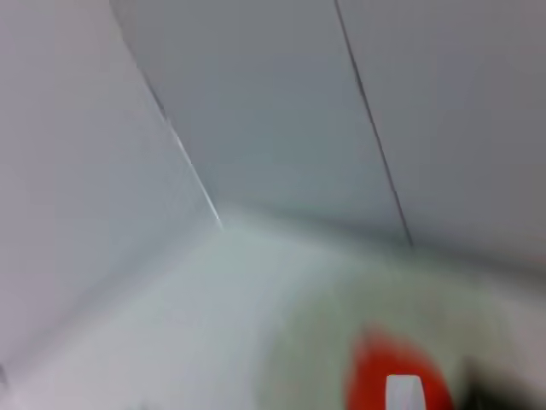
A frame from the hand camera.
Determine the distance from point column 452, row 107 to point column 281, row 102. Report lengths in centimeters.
Straight line: 23.3cm.

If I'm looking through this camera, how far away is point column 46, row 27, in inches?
That's 28.3in.

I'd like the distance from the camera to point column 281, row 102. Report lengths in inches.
Roughly 26.3in.

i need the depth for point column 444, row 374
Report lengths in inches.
The depth is 17.5in.

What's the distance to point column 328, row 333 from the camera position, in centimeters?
53.1cm, roughly.

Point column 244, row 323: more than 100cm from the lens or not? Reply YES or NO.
NO

